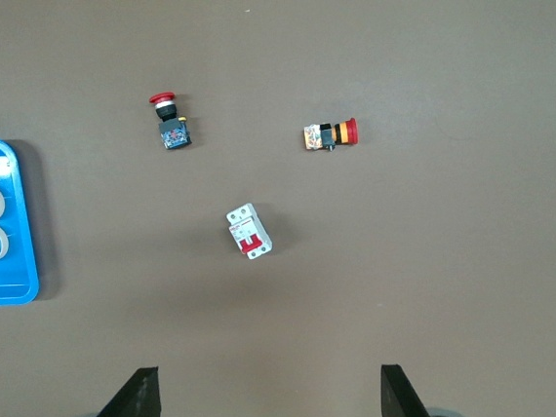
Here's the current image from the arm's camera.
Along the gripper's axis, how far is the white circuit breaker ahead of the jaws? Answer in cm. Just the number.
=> 38.0
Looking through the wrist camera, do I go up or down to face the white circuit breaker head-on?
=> up
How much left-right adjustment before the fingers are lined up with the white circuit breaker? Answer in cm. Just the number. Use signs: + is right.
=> -4.6
